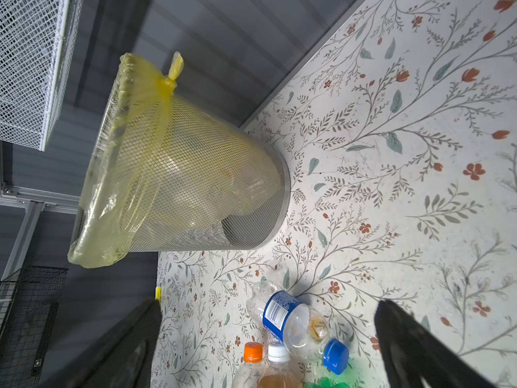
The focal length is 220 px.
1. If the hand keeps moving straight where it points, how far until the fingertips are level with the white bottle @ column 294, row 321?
Roughly 123 mm
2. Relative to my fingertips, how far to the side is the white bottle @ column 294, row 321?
30 mm to the right
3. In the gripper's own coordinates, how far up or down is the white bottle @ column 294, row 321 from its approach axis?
188 mm down
